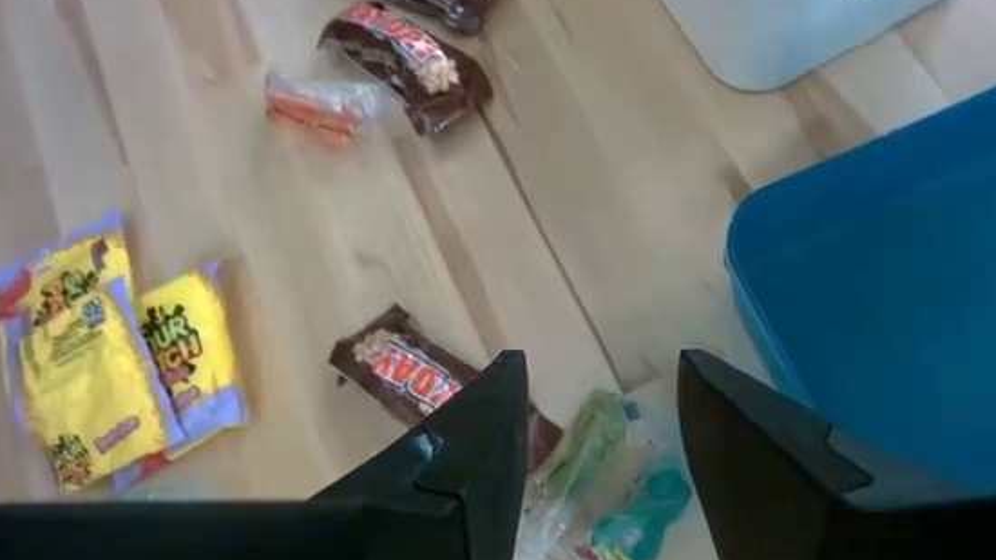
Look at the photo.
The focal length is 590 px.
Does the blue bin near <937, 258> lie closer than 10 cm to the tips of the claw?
no
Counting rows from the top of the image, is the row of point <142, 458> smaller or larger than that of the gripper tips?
The row number is larger for point <142, 458>.
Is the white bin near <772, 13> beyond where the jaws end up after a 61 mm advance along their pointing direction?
yes
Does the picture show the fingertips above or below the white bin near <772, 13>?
The fingertips appear below the white bin near <772, 13> in the picture.
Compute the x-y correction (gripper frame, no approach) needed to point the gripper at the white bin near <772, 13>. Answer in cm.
In gripper coordinates, pointing the fingers straight at the white bin near <772, 13> calls for a shift of 5.9 cm to the right and 7.0 cm up.
